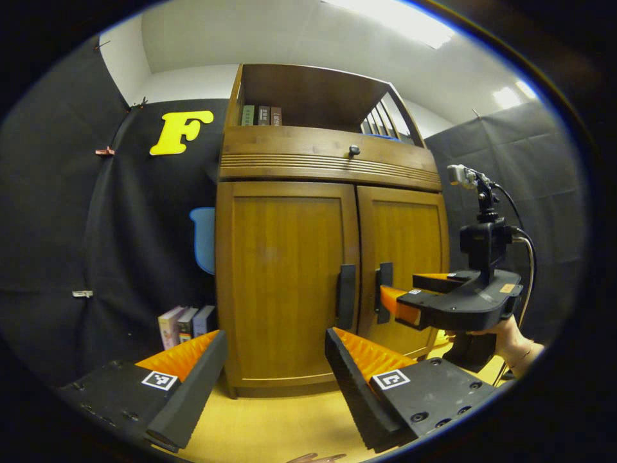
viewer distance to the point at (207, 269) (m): 0.732
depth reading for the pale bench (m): Not in this picture
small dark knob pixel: (353, 150)
